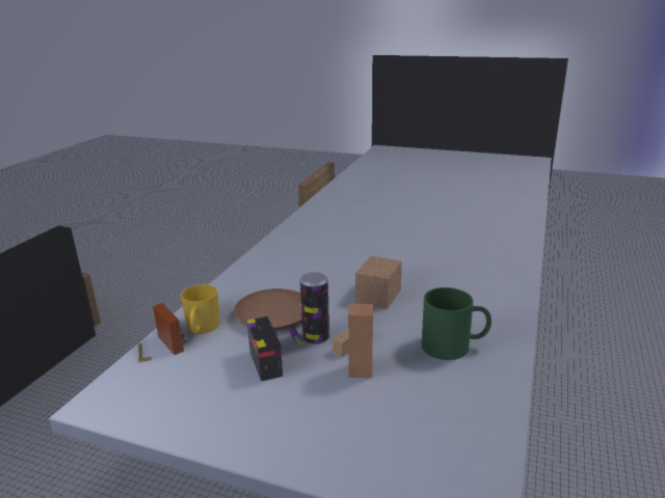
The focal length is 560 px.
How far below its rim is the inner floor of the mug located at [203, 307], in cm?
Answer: 7 cm
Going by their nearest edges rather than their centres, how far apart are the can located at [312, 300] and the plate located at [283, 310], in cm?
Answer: 2 cm
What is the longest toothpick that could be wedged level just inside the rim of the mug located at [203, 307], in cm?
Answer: 7 cm
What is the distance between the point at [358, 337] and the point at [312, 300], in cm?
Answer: 13 cm
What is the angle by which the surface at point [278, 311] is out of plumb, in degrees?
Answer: 90 degrees
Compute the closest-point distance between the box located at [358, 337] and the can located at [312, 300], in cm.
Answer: 8 cm
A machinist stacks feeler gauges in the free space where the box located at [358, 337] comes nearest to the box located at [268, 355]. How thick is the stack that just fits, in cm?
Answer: 12 cm
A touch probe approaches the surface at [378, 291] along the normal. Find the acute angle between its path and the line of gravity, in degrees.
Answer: 90 degrees
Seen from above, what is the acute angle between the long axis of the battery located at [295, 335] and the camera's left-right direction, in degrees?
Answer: 69 degrees
